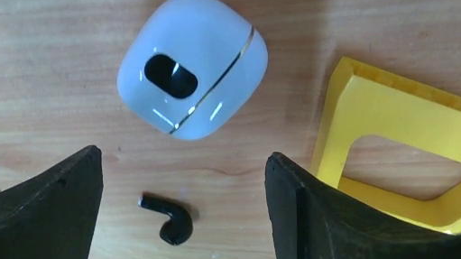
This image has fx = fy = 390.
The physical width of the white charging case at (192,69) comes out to 4.4 cm.
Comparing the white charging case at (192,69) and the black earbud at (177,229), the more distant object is the black earbud.
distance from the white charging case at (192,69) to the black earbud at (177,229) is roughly 9.9 cm
